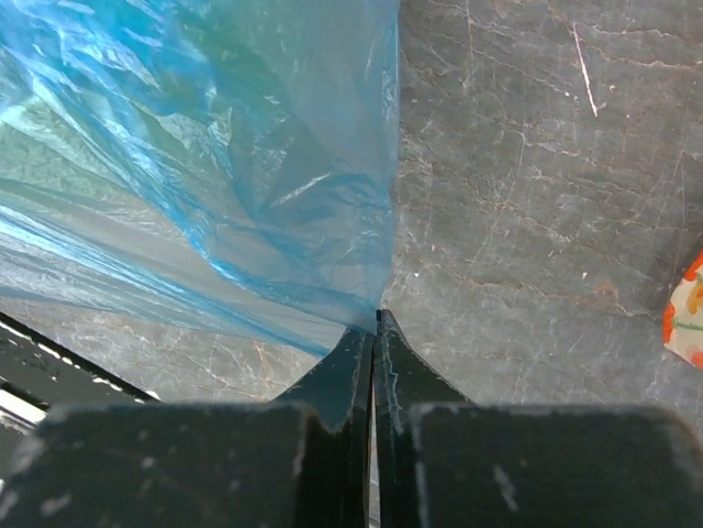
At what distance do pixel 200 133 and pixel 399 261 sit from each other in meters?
0.168

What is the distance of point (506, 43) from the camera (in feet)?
1.111

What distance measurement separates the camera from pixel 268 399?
0.380 meters

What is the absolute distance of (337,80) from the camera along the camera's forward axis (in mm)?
296

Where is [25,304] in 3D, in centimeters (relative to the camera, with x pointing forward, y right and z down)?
(37.0, -24.5, 3.0)

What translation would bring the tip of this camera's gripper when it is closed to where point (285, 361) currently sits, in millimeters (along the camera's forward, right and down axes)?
(226, -59, 59)

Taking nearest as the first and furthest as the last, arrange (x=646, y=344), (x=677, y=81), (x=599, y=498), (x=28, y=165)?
(x=599, y=498), (x=28, y=165), (x=677, y=81), (x=646, y=344)

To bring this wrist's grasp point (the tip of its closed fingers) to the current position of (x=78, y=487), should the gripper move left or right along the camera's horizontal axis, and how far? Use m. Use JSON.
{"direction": "left", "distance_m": 0.024}

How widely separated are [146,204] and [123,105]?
0.054 m

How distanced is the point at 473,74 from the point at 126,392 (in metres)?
0.358

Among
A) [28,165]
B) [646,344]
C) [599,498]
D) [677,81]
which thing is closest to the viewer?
[599,498]

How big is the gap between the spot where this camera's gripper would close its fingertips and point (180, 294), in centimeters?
19.1

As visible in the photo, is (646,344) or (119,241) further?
(646,344)

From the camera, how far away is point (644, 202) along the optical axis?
356 mm

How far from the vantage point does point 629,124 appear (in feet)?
1.137

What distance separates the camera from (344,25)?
0.290 metres

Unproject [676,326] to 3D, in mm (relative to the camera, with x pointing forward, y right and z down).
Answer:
(318, 228, 44)

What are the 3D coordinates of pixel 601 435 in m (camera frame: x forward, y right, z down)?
(0.030, 0.017, 0.011)

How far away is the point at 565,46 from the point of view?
33.9cm

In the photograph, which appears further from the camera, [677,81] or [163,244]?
[677,81]

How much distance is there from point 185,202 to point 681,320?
13.18 inches

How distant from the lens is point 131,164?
0.877 feet

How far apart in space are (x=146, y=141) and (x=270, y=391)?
208 millimetres

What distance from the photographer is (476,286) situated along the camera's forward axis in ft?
1.202

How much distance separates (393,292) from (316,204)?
0.342 ft

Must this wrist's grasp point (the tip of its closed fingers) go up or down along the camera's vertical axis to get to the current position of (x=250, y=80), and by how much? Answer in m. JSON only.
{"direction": "up", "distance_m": 0.120}

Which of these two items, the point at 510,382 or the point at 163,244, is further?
the point at 510,382
